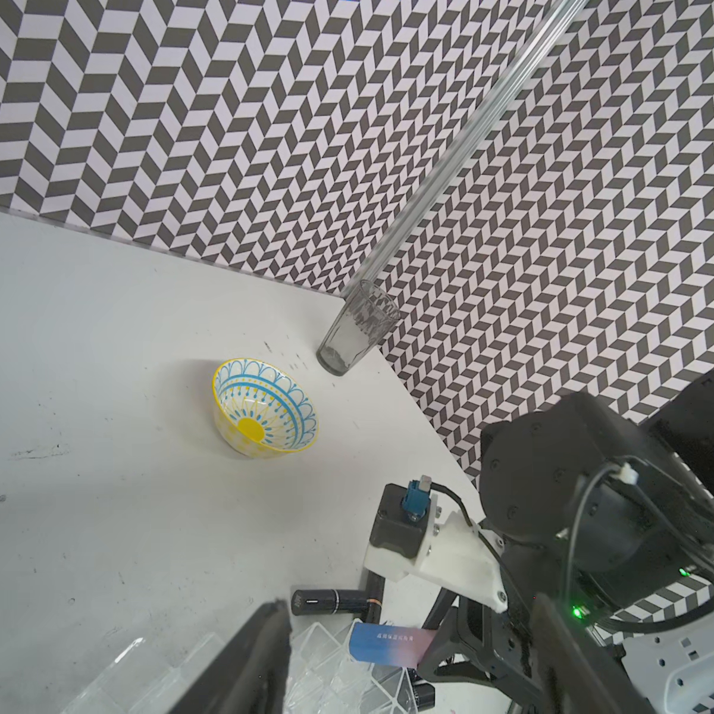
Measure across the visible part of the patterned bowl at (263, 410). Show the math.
Real size ≈ 11.2 cm
Edge pixels: (265, 362), (265, 457)
Apparent size = 457 - 362 = 95 px
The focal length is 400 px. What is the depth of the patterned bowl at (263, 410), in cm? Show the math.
Depth = focal length × real size / apparent size = 400 × 11.2 / 95 = 47.2 cm
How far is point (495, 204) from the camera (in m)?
0.77
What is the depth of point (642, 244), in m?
0.65
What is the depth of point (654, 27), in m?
0.62
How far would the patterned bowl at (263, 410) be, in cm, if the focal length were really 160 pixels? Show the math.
Depth = focal length × real size / apparent size = 160 × 11.2 / 95 = 18.9 cm
